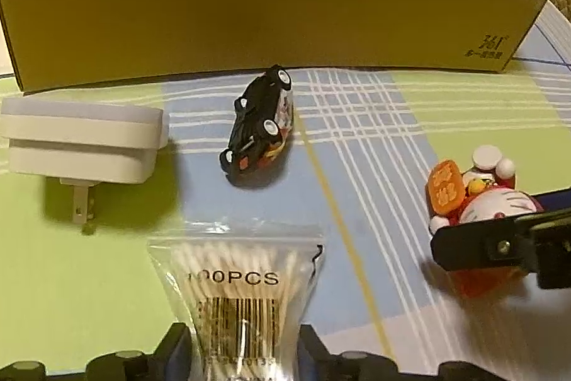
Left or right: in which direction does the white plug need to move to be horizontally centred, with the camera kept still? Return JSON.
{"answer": "right"}
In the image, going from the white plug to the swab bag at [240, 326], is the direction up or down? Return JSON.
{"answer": "down"}
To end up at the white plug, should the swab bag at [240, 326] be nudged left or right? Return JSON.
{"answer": "left"}
